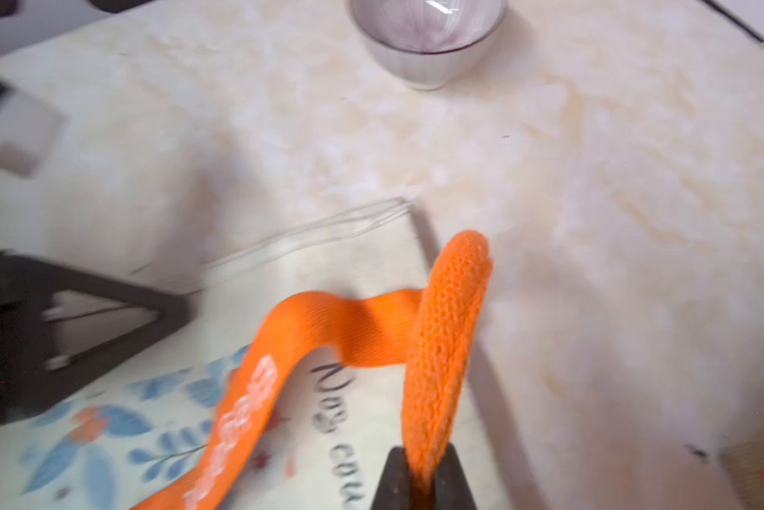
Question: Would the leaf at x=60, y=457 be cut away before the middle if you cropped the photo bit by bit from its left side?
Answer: yes

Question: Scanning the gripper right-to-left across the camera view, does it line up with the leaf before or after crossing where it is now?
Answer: after

